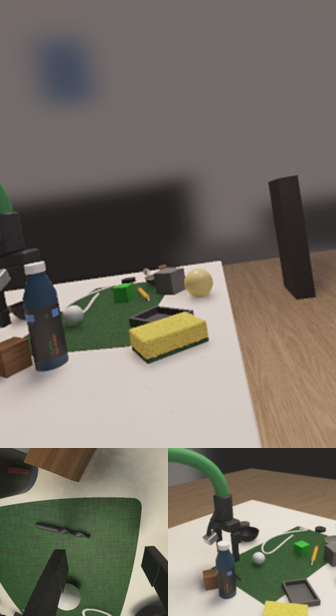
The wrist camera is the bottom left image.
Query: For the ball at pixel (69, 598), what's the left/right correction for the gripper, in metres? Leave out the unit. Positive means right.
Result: -0.043
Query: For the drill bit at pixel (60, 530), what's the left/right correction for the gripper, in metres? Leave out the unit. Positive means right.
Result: -0.048
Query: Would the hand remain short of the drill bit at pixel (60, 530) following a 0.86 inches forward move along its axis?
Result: Yep.
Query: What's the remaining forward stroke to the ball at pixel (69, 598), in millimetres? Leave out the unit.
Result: 10
